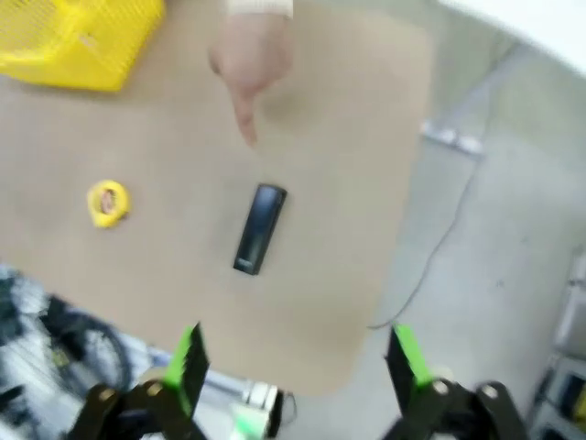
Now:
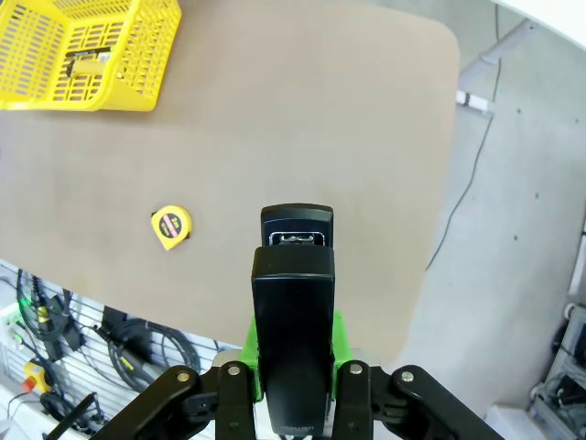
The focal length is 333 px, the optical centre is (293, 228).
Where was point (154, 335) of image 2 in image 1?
[88, 332]
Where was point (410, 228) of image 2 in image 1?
[367, 227]
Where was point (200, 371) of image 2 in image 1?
[128, 384]
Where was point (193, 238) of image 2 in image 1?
[129, 219]
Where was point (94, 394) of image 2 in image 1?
[22, 388]
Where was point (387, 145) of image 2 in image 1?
[346, 132]
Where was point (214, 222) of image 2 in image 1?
[150, 202]
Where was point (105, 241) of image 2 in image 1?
[46, 215]
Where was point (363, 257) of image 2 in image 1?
[308, 255]
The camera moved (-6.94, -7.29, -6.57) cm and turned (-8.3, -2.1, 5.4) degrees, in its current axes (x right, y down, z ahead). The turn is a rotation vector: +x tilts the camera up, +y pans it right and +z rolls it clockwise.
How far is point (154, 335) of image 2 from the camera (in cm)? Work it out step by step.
Same point in image 1: (88, 332)
Lens distortion: too large to triangulate
Depth ≈ 68.2 cm
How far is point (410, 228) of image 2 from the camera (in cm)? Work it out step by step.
Same point in image 1: (367, 227)
Lens distortion: small
With the camera's turn undone = (367, 227) rotated by (8.3, 2.1, -5.4) degrees = (378, 170)
Disparity in y = 170 - 228 = -58 px
Pixels from centre = 170 - 228 = -58 px
Depth = (focal length · move down - pixels from centre · move ahead) / disparity = (333 · (-7.29) - (-58) · (-6.57)) / (-58) = (-2427.57 - 381.06) / (-58) = -2808.63 / (-58) = 48.4 cm
